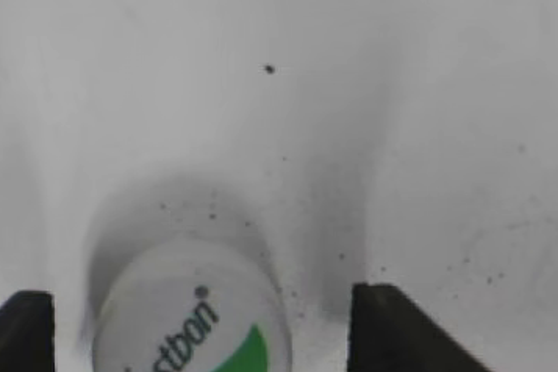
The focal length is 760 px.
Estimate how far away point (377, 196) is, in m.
0.115
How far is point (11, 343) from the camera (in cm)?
9.8
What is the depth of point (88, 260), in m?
0.119
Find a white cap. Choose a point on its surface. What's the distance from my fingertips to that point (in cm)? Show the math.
Where the fingertips would meet: pixel (204, 345), depth ≈ 12.1 cm
White cap: pixel (194, 361), depth ≈ 11.2 cm
Forward = object depth − fingertip depth = 11.2 − 12.1 = -0.9 cm
Right of the fingertips ≈ -0.1 cm
Down from the fingertips ≈ 0.1 cm
Total distance = √(forward² + right² + down²) = √((-0.9)² + (-0.1)² + 0.1²) = 0.9 cm
